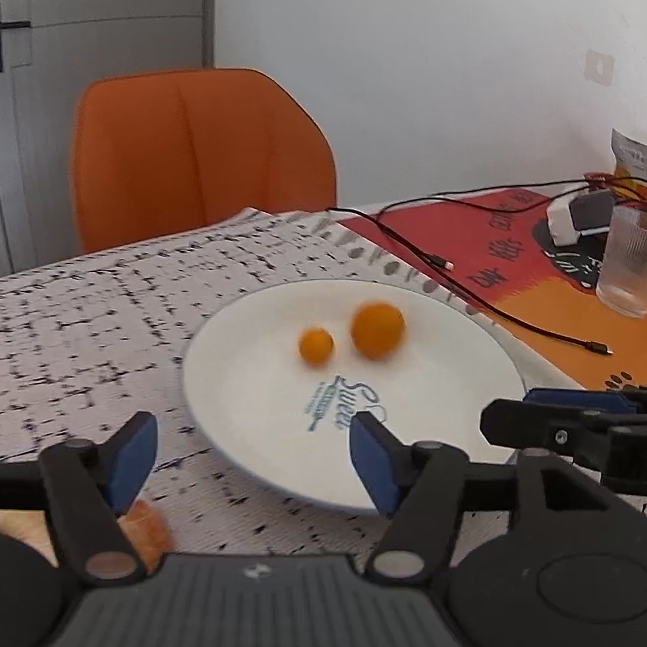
Query: If the plastic cup is towed to the left on screen, is it being pulled toward the small orange at (376, 321)?
Result: yes
Query: To make the small orange at (376, 321) bump the plastic cup by a sideways shove, should the shove go rightward or leftward, as the camera sees it?
Result: rightward
